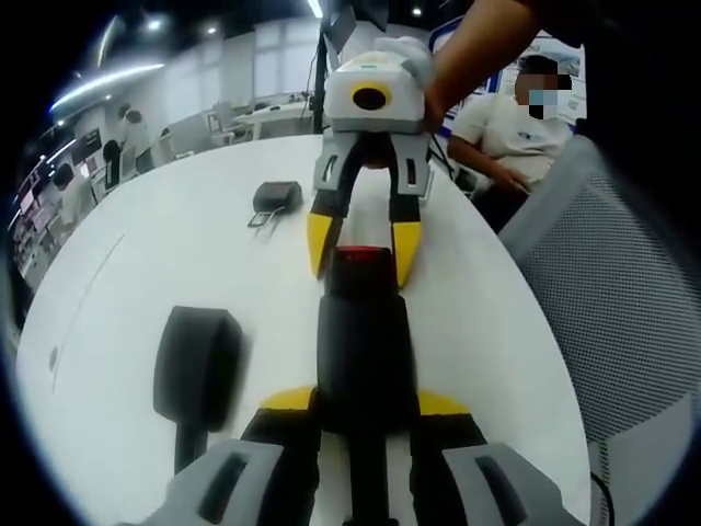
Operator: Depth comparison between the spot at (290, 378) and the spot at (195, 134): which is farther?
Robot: spot at (195, 134)
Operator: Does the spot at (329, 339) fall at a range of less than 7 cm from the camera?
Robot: no
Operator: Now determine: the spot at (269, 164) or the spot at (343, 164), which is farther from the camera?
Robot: spot at (269, 164)
